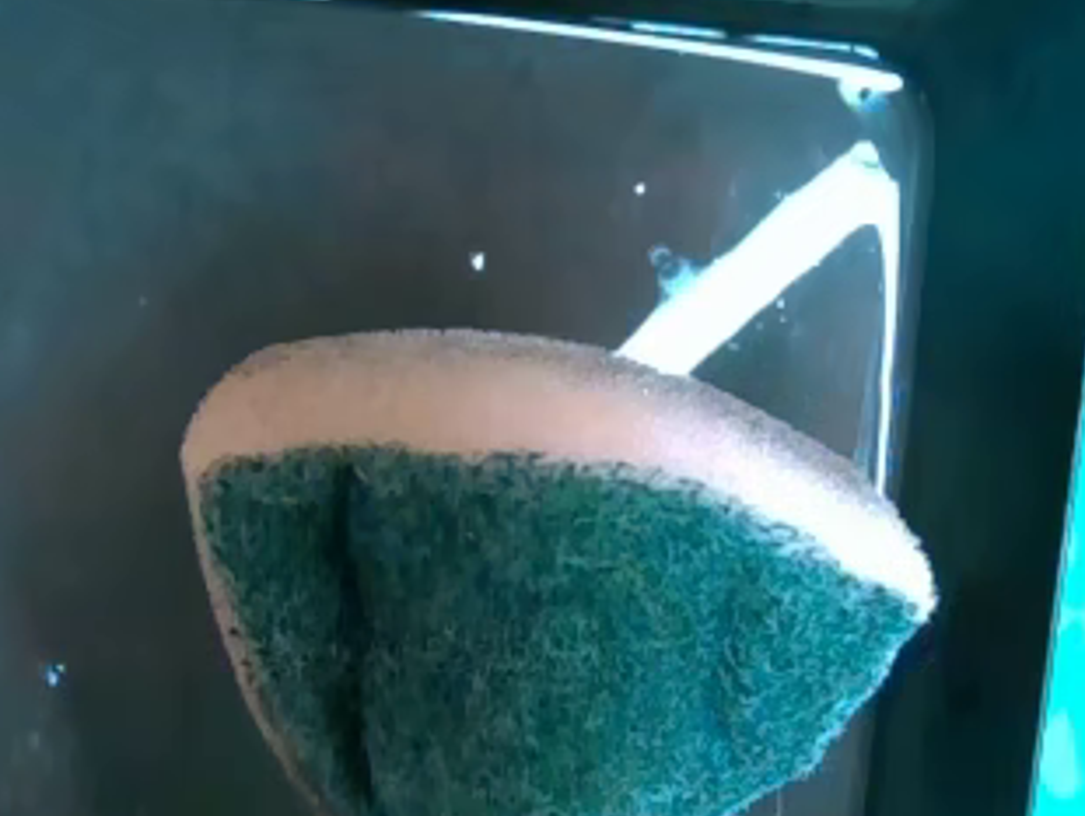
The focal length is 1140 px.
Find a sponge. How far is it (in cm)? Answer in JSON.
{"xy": [568, 586], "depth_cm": 7.8}
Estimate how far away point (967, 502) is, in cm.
17.6
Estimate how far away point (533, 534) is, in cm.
7.7
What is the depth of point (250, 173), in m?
0.183
